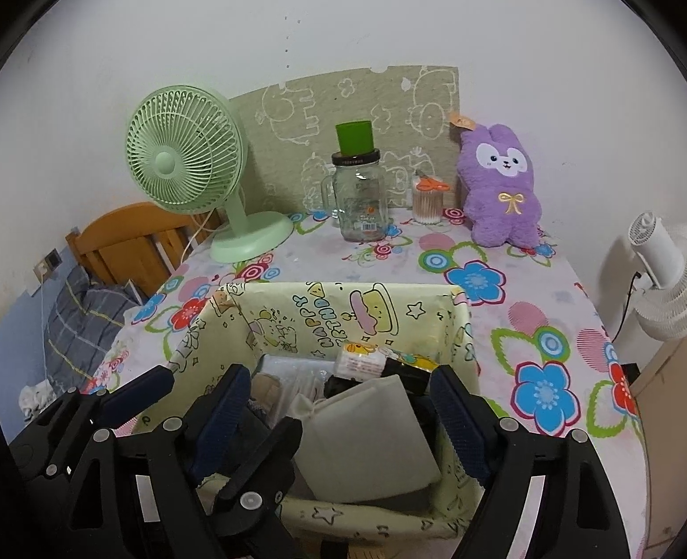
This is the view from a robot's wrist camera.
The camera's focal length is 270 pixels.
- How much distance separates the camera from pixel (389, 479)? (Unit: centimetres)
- 12.2 cm
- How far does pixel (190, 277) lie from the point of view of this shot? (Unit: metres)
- 0.442 m
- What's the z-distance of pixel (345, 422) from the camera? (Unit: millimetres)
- 139 mm
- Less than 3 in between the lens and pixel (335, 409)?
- No
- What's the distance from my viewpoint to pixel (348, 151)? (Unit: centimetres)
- 36.0 cm
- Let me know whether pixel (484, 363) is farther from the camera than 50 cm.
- No
